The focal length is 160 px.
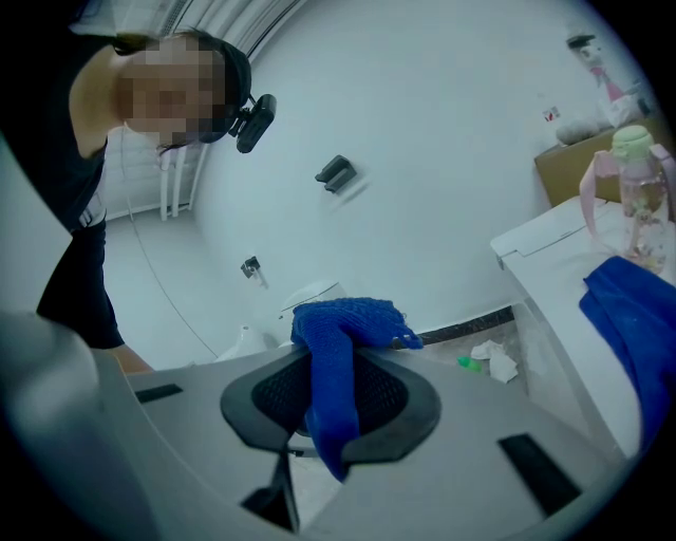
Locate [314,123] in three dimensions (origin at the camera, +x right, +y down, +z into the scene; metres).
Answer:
(-0.125, -0.803, 0.716)

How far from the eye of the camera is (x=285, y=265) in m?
1.201

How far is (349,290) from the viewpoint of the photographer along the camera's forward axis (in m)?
0.975

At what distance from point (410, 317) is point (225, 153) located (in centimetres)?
207.2

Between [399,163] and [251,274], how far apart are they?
4.594 ft

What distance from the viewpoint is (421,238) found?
67.4cm

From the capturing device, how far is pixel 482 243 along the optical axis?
54.1cm

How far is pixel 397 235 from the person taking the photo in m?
0.725

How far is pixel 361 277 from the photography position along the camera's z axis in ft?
2.960

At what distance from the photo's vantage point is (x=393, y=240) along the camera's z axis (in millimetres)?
745

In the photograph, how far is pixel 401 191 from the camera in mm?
648

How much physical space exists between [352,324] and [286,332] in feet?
5.543

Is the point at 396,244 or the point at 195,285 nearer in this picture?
the point at 396,244

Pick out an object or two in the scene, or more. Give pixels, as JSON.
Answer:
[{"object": "bunched blue cloth", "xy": [332, 370]}]

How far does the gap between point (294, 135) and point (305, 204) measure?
446mm

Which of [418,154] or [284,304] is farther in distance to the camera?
[284,304]

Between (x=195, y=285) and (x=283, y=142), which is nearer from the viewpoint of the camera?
(x=283, y=142)

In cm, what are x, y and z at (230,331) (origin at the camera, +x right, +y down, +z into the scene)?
(-140.5, 87.0, 181.2)
